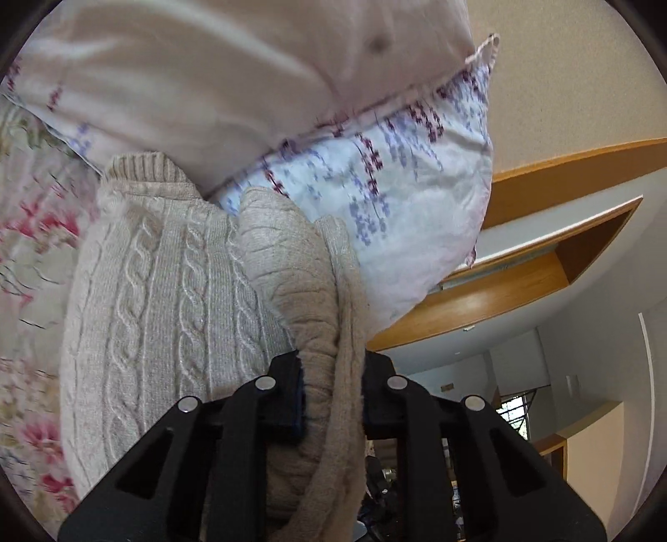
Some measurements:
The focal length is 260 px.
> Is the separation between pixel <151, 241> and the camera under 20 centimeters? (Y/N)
Y
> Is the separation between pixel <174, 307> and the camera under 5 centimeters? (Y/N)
N
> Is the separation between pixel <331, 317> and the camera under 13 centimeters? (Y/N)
Y
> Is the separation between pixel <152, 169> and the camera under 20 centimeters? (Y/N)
Y
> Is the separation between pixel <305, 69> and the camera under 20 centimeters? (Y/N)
Y
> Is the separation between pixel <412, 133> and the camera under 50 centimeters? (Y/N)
Y
